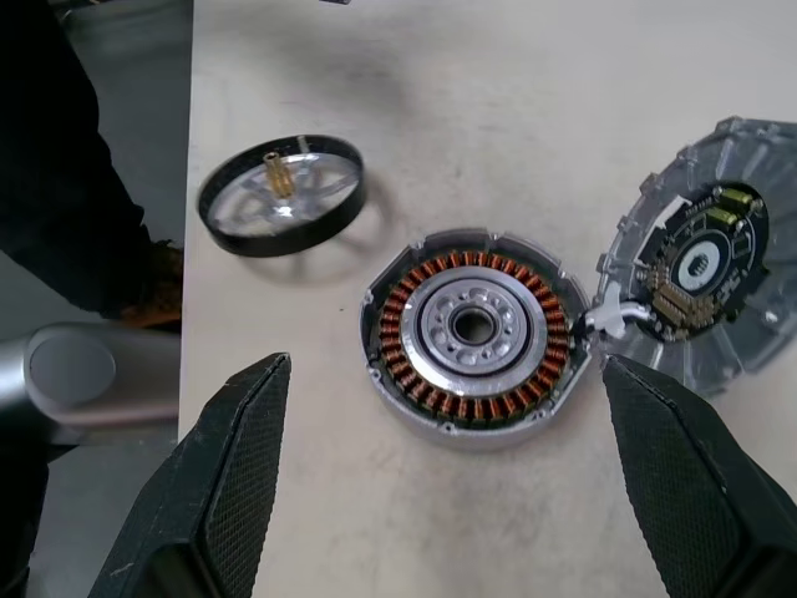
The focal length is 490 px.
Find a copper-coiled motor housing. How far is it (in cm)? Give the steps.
Position in the image: (475, 360)
Edges: (395, 260), (556, 413)
Size in the image = sqrt((556 - 395)^2 + (413 - 260)^2) = 222 px
Physical size: about 8.9 cm
Distance from the camera = focal length * physical size / size in the image = 490 * 8.9 / 222 = 19.6 cm
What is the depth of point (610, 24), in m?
0.333
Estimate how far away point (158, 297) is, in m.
1.056
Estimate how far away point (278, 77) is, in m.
0.327
